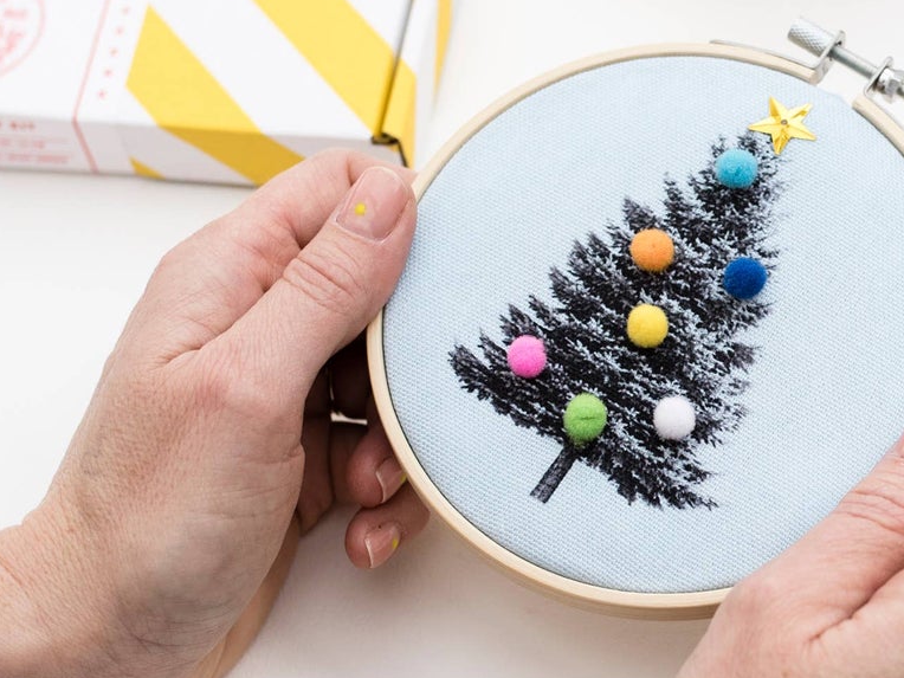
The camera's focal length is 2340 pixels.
Q1. camera to the wooden embroidery hoop at (531, 90) distance pls
Use metres.
A1. Around 0.590 m

